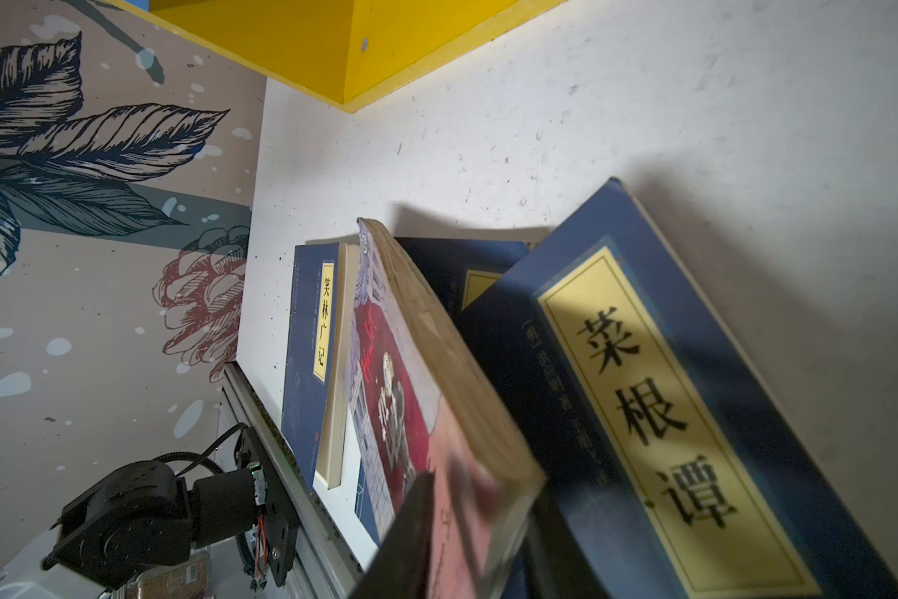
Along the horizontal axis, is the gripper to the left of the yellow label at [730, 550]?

yes

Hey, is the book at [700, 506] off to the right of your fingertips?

yes

